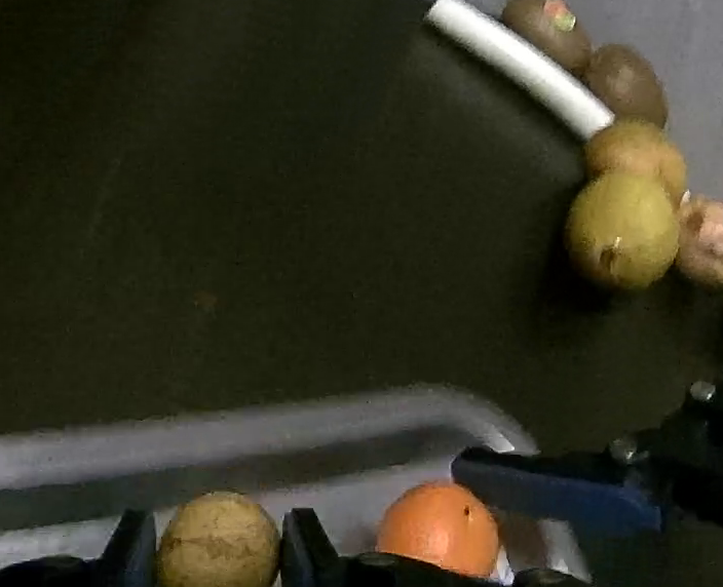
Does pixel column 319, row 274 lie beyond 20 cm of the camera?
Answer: Yes
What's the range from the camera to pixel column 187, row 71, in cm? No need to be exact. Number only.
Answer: 32
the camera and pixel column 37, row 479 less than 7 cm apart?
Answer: No
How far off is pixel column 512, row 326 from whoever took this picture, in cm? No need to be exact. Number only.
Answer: 31
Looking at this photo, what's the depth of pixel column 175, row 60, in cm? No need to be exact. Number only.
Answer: 32
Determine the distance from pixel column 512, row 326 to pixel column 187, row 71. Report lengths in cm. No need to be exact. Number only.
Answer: 17
